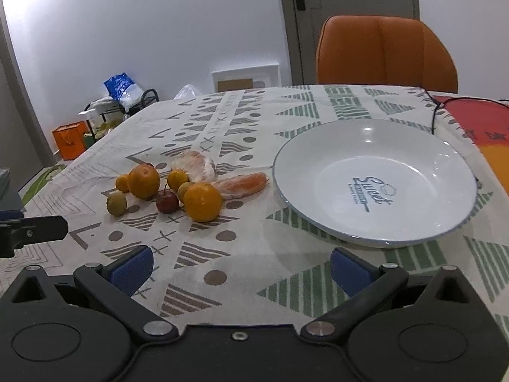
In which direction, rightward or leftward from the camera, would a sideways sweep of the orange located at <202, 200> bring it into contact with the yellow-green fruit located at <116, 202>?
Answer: leftward
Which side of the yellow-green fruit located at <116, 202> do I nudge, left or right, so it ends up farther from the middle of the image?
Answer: right
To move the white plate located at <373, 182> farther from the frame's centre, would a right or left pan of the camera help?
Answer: left
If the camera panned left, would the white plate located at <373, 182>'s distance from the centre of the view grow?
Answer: yes
